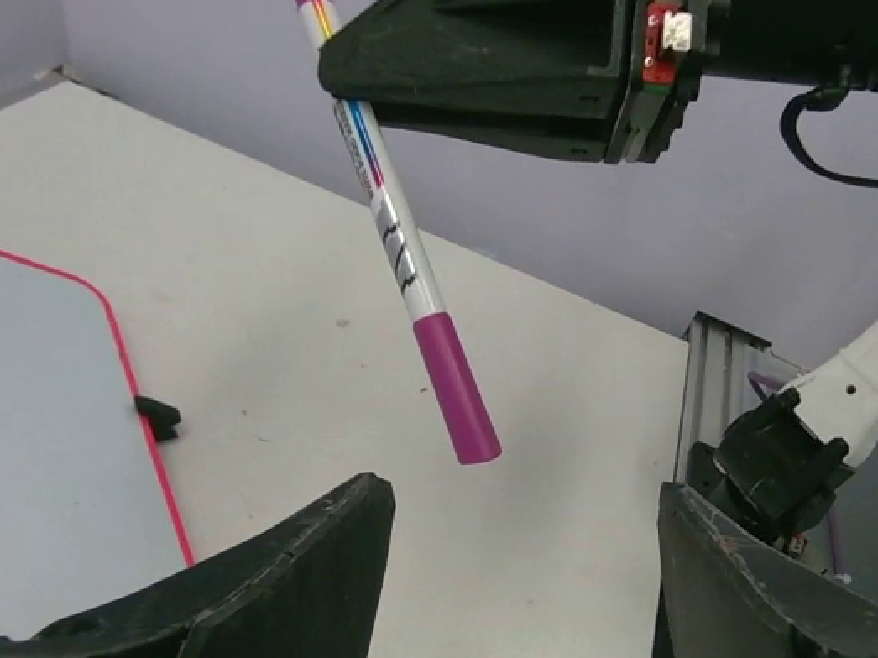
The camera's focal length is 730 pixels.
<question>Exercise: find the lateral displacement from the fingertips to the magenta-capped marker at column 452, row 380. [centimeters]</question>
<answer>Left 2.0 cm.</answer>
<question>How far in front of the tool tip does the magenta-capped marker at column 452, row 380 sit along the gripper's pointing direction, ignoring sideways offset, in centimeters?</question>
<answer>4.9 cm.</answer>
